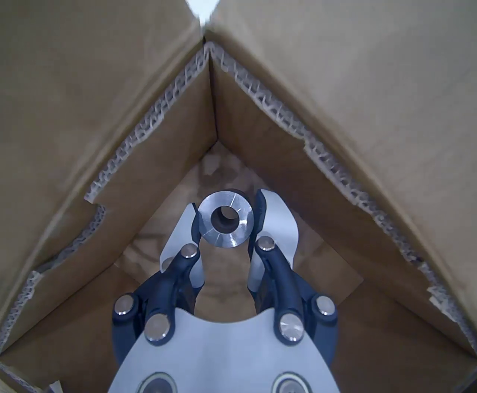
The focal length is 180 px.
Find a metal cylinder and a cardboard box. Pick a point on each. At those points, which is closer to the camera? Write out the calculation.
Metal cylinder: pixel (224, 228), depth ≈ 11.9 cm
Cardboard box: pixel (365, 160), depth ≈ 7.3 cm
Comparison: 7.3 < 11.9
Answer: cardboard box
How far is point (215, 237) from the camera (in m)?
0.116
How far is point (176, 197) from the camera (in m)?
0.232
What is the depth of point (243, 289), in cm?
25.1
